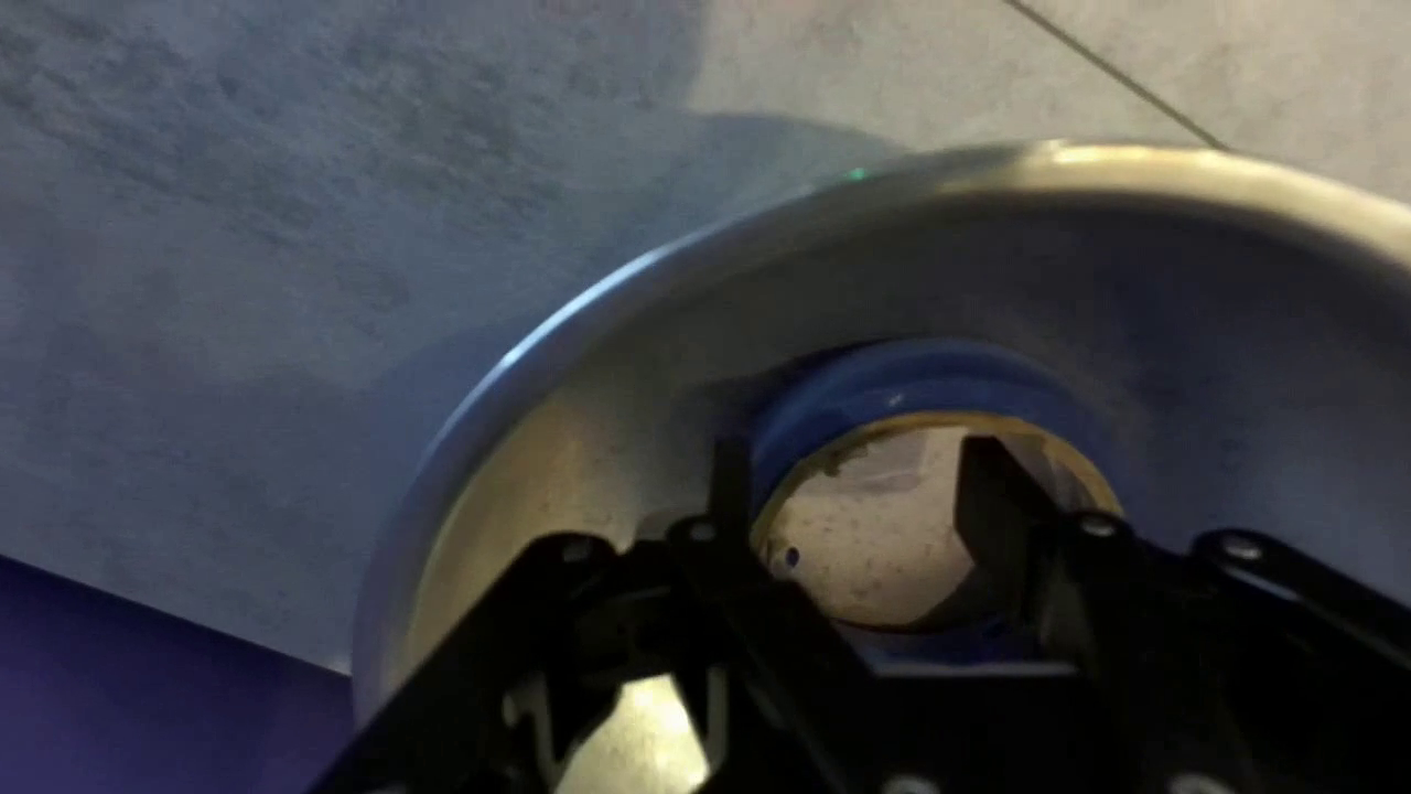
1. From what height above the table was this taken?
16.5 centimetres
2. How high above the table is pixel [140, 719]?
1.7 centimetres
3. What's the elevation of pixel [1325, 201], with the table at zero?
7.7 centimetres
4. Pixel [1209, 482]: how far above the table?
1.9 centimetres
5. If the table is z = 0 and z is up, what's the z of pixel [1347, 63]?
0.0 centimetres
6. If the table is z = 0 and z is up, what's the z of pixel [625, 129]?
0.0 centimetres
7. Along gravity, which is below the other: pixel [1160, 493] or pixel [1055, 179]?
pixel [1160, 493]
